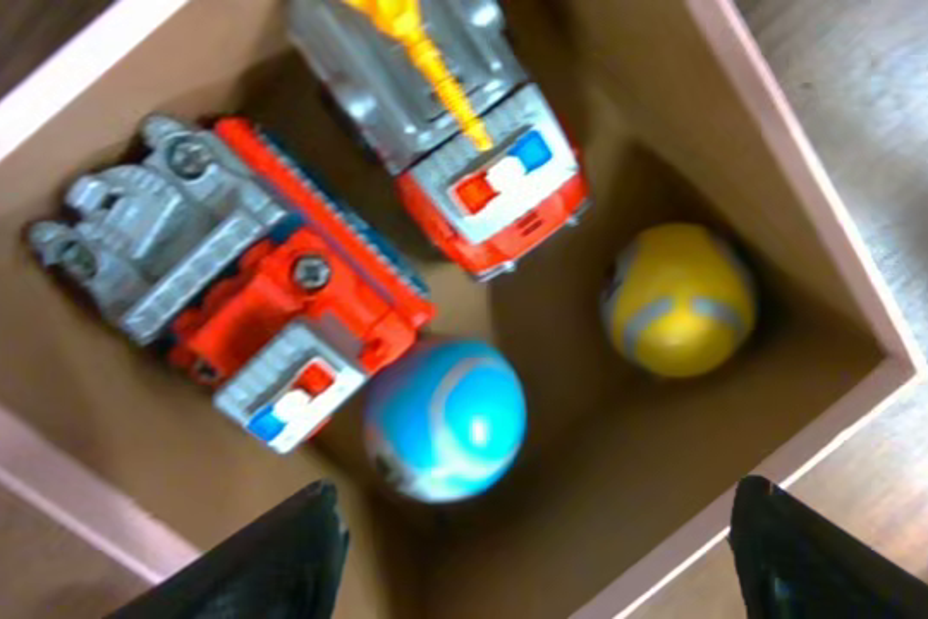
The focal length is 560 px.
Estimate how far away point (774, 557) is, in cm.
8.2
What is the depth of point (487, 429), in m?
0.19
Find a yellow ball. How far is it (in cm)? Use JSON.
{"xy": [681, 291], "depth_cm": 18.7}
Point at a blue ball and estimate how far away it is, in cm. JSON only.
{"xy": [444, 432], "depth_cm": 18.8}
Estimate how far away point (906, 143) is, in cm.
25.1
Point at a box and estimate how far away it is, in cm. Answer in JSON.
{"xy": [119, 453], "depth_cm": 13.9}
